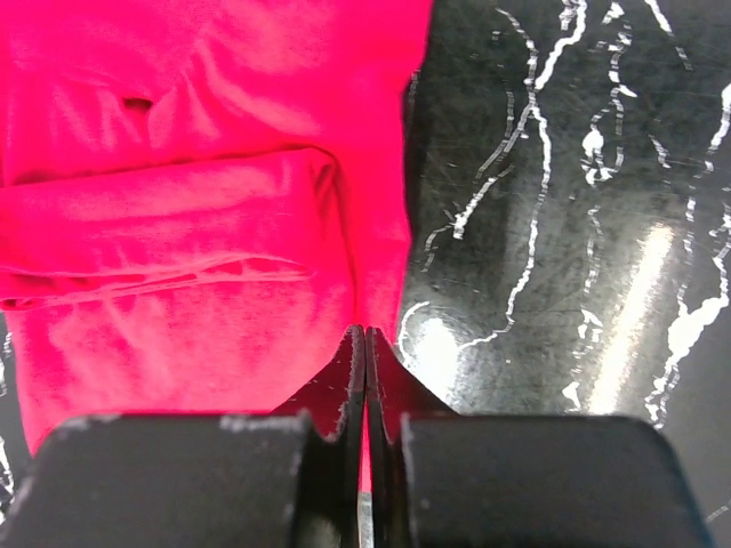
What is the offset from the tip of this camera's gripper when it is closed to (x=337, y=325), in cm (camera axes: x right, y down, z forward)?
(-1.2, 0.0, 3.6)

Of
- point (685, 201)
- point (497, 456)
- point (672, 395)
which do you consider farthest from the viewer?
point (672, 395)

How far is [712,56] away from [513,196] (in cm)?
7.7

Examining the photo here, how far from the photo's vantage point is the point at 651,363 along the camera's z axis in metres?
0.184

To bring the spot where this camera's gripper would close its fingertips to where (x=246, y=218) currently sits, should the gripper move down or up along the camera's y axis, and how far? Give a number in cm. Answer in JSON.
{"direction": "up", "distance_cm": 4.1}

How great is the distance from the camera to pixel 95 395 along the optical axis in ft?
0.707

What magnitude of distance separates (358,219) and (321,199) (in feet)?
0.053

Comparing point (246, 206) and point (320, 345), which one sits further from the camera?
point (320, 345)

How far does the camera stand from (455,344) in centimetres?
19.6

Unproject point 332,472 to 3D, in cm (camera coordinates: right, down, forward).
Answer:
(-0.4, 2.1, 4.9)

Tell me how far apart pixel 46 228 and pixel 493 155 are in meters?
0.179

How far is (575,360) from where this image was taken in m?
0.189

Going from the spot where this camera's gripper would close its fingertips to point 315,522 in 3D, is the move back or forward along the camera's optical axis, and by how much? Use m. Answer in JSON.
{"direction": "back", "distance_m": 0.102}

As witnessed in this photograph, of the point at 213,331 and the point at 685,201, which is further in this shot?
the point at 213,331

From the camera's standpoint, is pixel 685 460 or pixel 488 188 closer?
pixel 488 188

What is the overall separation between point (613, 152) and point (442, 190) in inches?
2.49

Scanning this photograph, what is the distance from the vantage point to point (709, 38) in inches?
5.77

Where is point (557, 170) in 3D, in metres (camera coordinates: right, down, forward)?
(0.070, -0.041, 0.167)

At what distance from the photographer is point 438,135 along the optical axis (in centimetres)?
17.0

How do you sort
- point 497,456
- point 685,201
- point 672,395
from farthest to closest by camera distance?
point 672,395 → point 685,201 → point 497,456

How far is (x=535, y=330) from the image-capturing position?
18.8 cm

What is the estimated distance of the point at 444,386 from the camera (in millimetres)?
203

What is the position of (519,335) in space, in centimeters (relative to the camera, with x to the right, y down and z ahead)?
(6.3, 2.4, 19.0)

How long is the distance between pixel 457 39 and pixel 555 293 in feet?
0.343

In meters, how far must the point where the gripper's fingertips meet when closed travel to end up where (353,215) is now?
0.051

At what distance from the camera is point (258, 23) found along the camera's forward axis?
15.3cm

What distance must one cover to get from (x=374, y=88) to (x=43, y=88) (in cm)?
13.5
